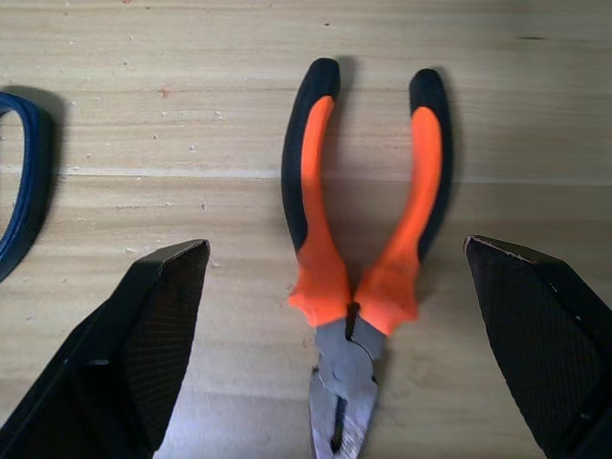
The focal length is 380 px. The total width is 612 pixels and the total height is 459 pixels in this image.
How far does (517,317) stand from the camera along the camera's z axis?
0.078m

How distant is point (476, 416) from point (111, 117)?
0.590 ft

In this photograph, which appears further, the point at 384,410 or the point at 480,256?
the point at 384,410

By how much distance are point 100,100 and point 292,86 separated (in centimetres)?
8.1

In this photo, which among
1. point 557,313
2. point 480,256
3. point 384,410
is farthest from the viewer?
point 384,410

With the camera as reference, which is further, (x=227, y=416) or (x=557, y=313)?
(x=227, y=416)

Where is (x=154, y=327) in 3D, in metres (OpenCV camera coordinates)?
(-0.026, 0.018, 0.068)

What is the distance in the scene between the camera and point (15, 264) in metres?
0.147

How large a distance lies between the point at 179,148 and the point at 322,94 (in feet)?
0.200

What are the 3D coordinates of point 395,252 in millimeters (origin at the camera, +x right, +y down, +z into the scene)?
(33, 8, 129)

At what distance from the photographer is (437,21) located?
0.491ft

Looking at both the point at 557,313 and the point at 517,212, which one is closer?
the point at 557,313

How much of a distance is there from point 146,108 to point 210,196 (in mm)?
48

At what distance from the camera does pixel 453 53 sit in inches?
5.78

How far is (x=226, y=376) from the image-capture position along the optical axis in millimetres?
137

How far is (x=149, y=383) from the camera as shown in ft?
0.217

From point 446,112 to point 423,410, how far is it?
107 millimetres

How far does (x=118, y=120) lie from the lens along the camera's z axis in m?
0.155

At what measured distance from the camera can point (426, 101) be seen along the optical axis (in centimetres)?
13.9

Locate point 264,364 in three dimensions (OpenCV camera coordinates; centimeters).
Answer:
(-1.3, 4.8, 13.5)

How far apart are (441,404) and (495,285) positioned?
6.3 centimetres

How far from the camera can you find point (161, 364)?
0.231 ft

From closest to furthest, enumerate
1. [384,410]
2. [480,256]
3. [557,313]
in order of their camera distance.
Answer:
[557,313], [480,256], [384,410]
